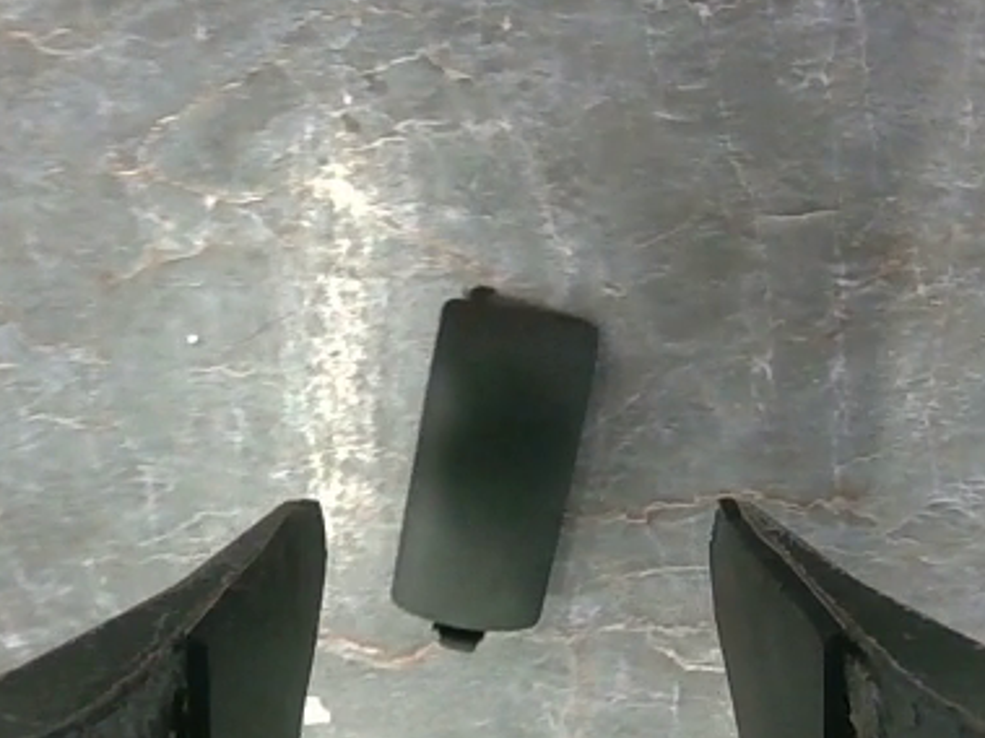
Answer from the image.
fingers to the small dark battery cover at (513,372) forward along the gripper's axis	0.03 metres
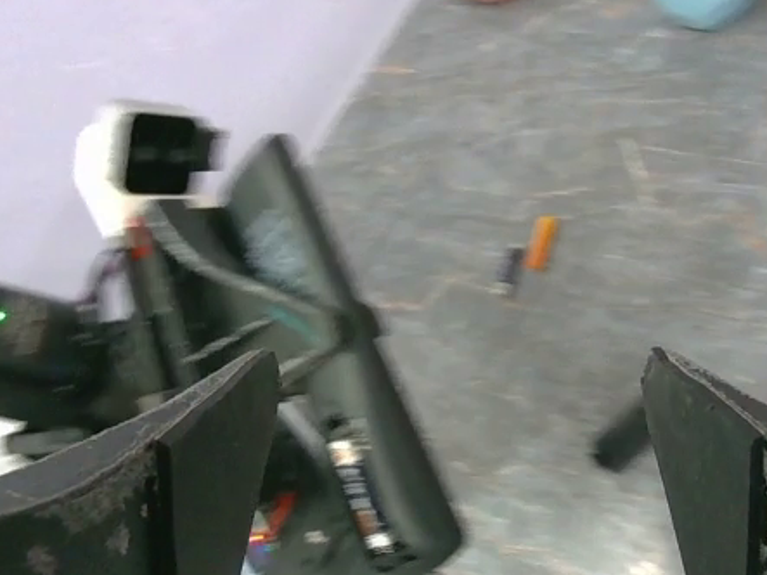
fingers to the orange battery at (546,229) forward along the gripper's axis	0.27 metres
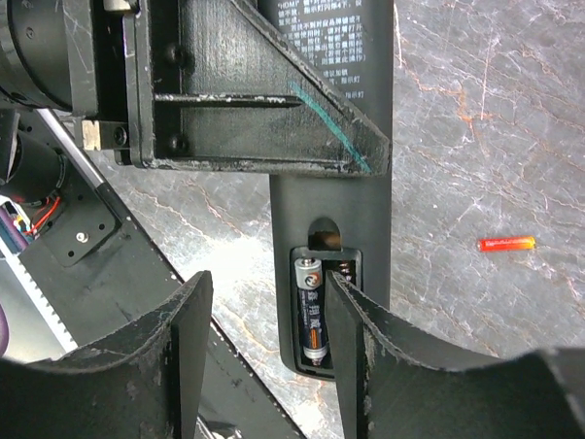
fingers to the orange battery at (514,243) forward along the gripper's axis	0.11 metres
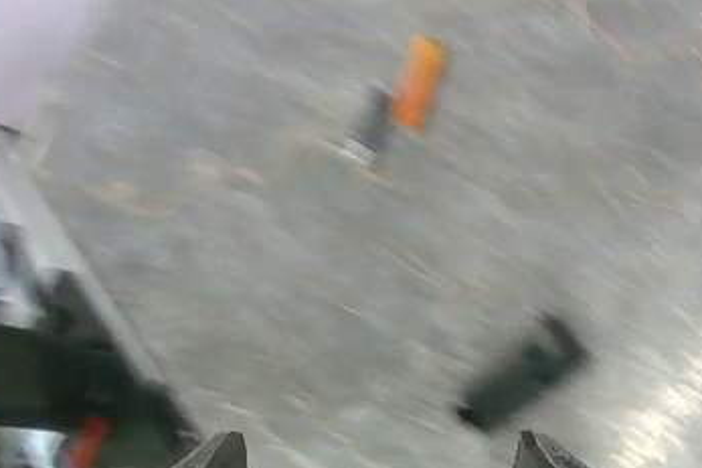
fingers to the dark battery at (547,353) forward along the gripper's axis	0.13 metres
